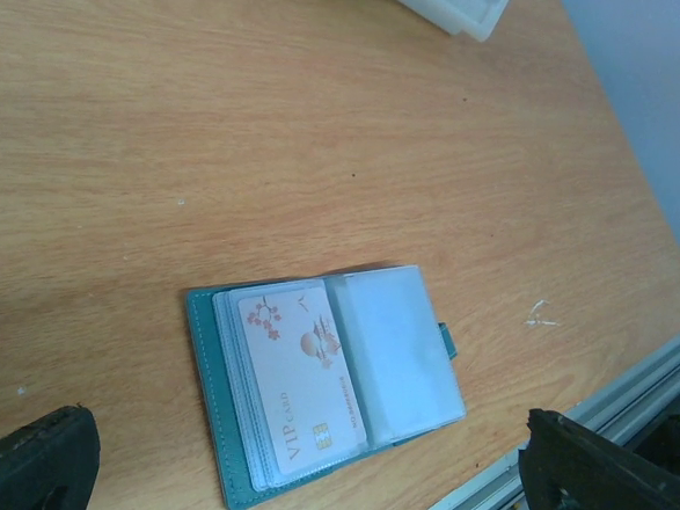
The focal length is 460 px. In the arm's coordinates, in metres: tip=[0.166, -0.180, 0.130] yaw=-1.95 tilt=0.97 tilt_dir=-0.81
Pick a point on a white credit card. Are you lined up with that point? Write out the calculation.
White credit card: at (307, 396)
Spot straight below the gripper: (155, 447)
Offset right in the image ≈ 0.068 m
Offset up in the image ≈ 0.026 m
Image right, in the arm's axes = (cos(yaw), sin(yaw)) = (cos(-1.95), sin(-1.95)) = (-0.370, -0.929)
Image up, in the arm's axes = (-sin(yaw), cos(yaw)) = (0.929, -0.370)
Move = offset right * image right + offset up * image up = 0.068 * (-0.370, -0.929) + 0.026 * (0.929, -0.370) = (-0.001, -0.073) m
New position = tip + move = (0.166, -0.180) + (-0.001, -0.073) = (0.165, -0.253) m
Length of the move = sqrt((-0.001)^2 + (-0.073)^2) = 0.073 m
Lined up (within 0.02 m)? 0.073 >= 0.02, so no
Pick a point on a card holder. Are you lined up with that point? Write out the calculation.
Card holder: at (395, 344)
Spot straight below the gripper: (155, 447)
Offset right in the image ≈ 0.123 m
Offset up in the image ≈ 0.059 m
Image right, in the arm's axes = (cos(yaw), sin(yaw)) = (cos(-1.95), sin(-1.95)) = (-0.370, -0.929)
Image up, in the arm's axes = (-sin(yaw), cos(yaw)) = (0.929, -0.370)
Move = offset right * image right + offset up * image up = 0.123 * (-0.370, -0.929) + 0.059 * (0.929, -0.370) = (0.009, -0.136) m
New position = tip + move = (0.166, -0.180) + (0.009, -0.136) = (0.175, -0.316) m
Length of the move = sqrt(0.009^2 + (-0.136)^2) = 0.136 m
Lined up (within 0.02 m)? 0.136 >= 0.02, so no
